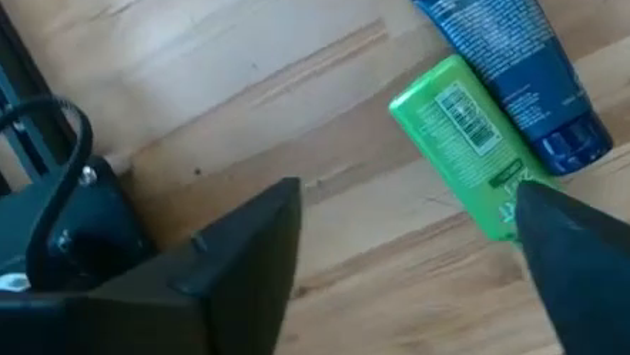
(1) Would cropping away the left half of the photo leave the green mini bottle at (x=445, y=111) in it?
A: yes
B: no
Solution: A
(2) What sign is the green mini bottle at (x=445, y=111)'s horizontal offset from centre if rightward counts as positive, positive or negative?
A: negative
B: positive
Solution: B
